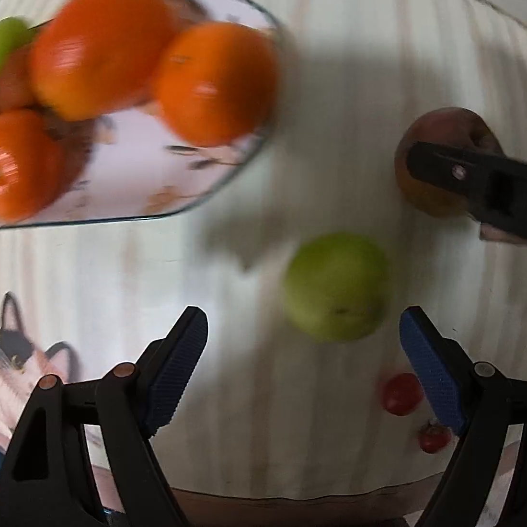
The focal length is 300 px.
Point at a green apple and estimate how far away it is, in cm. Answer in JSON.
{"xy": [336, 279], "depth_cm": 12.2}
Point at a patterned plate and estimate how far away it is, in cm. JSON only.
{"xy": [141, 173], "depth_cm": 14.8}
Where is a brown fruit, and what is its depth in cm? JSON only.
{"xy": [461, 128], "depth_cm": 12.5}
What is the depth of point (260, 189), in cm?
16.7
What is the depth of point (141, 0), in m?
0.090
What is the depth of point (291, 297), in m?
0.132
